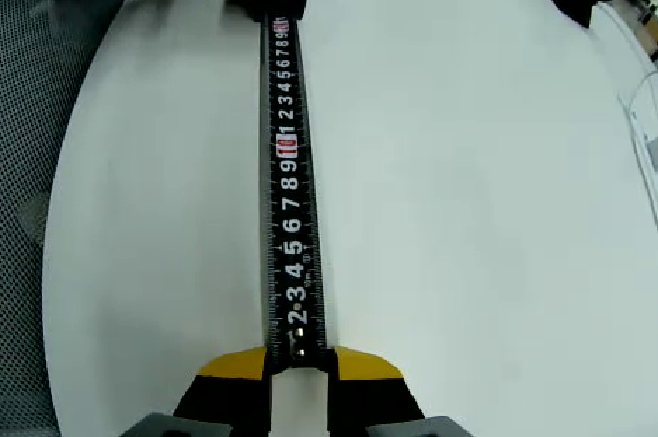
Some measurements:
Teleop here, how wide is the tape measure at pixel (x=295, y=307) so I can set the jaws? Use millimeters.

23 millimeters

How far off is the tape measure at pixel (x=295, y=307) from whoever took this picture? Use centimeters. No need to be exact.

11 centimeters

